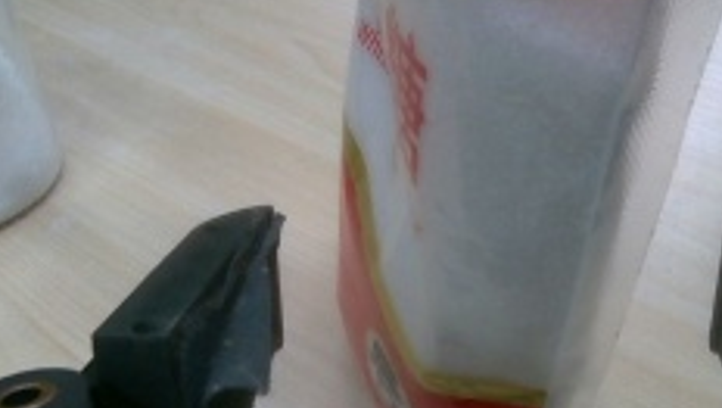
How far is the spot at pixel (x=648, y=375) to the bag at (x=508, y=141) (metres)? 0.139 m.
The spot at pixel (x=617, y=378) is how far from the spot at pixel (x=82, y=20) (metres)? 0.321 m.
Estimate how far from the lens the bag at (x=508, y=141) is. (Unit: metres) 0.088 m.
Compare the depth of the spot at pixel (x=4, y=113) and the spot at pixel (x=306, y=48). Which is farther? The spot at pixel (x=306, y=48).
